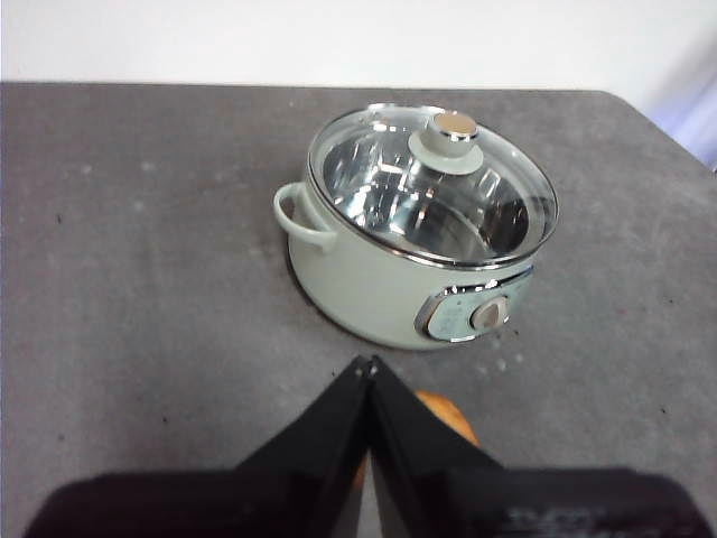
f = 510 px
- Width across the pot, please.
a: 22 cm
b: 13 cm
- a
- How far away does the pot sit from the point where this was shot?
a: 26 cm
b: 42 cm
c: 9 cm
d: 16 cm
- b
